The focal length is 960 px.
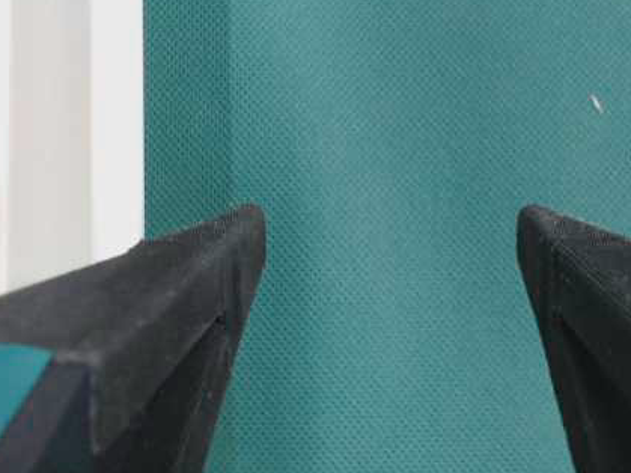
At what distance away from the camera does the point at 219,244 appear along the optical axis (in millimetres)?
140

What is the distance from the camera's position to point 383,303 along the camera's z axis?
8.76 inches

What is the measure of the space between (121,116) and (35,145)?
0.051 metres

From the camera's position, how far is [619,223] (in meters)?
0.222

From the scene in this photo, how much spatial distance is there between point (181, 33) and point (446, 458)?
0.117 m

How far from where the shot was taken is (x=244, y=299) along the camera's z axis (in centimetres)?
16.0

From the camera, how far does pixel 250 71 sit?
22.8 centimetres

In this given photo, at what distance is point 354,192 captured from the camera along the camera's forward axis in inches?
8.84

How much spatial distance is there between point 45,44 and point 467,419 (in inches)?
5.19

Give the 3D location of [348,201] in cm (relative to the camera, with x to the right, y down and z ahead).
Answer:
(0.8, -0.8, 22.5)

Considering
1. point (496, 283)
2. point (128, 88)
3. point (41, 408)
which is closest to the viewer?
point (41, 408)

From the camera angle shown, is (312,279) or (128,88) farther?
(312,279)

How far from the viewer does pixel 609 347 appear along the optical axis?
4.45 inches

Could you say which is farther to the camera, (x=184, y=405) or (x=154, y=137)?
(x=154, y=137)

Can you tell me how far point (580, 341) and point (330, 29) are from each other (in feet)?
0.385

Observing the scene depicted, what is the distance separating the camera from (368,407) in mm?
221

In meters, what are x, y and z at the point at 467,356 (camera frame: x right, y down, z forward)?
(0.035, 0.028, 0.221)

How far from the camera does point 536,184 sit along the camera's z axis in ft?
0.732

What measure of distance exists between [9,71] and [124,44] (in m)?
0.055

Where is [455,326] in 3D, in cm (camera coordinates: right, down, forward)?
(3.2, 2.1, 22.1)

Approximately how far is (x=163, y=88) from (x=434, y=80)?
0.212 ft

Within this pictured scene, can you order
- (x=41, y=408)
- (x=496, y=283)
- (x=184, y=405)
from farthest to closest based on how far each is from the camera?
1. (x=496, y=283)
2. (x=184, y=405)
3. (x=41, y=408)

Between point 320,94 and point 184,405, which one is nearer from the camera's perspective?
point 184,405
